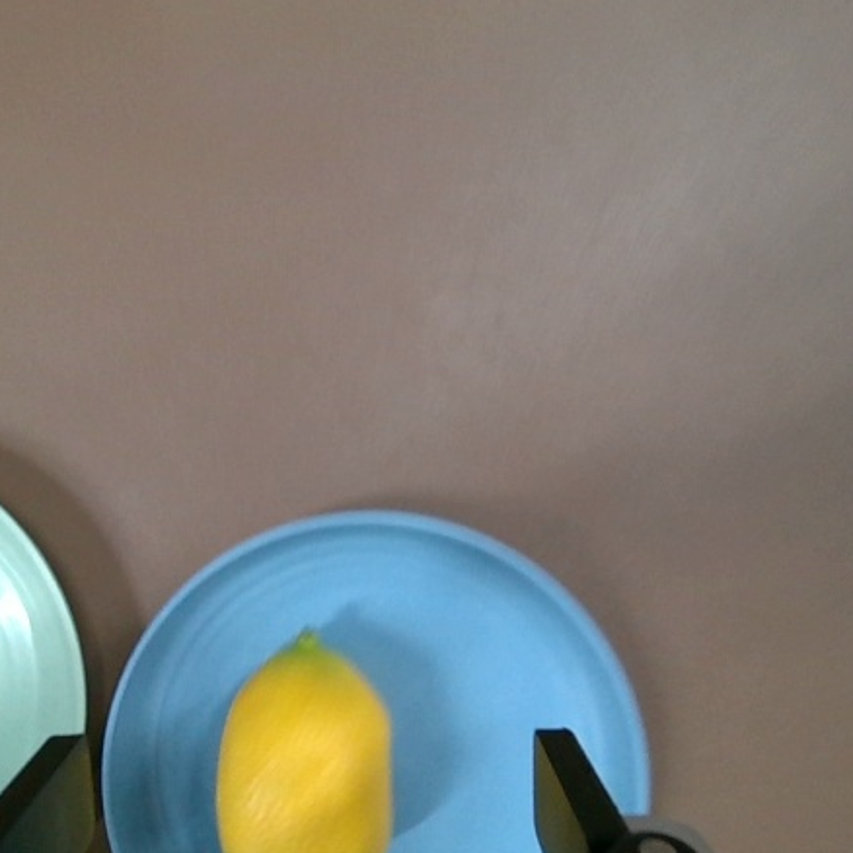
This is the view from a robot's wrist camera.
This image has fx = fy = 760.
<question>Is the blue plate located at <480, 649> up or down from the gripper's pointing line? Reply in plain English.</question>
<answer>The gripper should go down.</answer>
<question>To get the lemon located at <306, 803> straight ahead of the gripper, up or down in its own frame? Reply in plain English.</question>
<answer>Move down.</answer>
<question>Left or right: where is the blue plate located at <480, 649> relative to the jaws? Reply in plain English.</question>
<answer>Confirmed: right.</answer>
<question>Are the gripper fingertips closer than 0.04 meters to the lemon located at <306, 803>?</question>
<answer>no</answer>
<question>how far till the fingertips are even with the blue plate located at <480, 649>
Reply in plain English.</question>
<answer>Approx. 0.115 meters.</answer>
